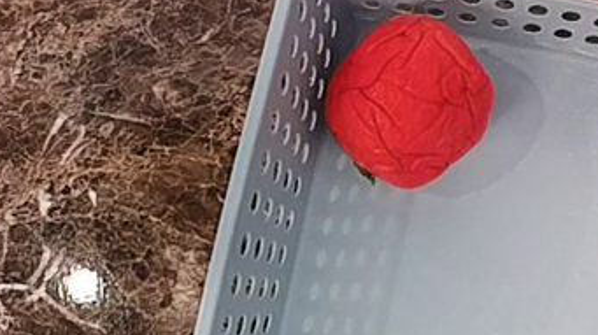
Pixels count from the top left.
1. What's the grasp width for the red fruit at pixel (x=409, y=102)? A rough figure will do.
It's about 6 cm across.
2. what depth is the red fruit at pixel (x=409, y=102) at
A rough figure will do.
21 cm.
